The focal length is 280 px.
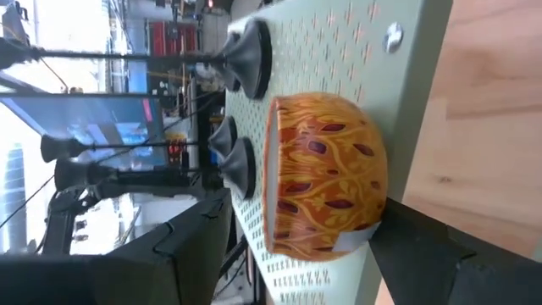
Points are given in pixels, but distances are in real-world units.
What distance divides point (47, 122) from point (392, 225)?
3.752 feet

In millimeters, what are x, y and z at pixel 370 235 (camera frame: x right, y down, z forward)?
(32, 27, 89)

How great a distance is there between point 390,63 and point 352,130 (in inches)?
1.29

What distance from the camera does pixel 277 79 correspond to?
0.662ft

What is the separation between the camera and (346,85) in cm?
12.0

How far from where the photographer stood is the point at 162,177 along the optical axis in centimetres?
68.6

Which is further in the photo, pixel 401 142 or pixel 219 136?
pixel 219 136

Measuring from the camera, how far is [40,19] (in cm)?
303.2

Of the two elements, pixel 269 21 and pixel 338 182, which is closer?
pixel 338 182

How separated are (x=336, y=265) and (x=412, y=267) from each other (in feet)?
0.216

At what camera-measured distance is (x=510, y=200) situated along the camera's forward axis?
0.194 meters

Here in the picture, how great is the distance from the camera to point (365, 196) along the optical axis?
0.081 metres

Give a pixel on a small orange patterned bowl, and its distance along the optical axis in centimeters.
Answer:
[322, 173], 7.8 centimeters

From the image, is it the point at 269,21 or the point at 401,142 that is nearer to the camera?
the point at 401,142

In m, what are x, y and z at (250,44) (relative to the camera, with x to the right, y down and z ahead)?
(-0.017, -0.086, 0.216)

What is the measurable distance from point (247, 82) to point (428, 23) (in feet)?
0.542

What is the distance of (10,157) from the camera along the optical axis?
2730 millimetres

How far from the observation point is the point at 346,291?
0.415ft
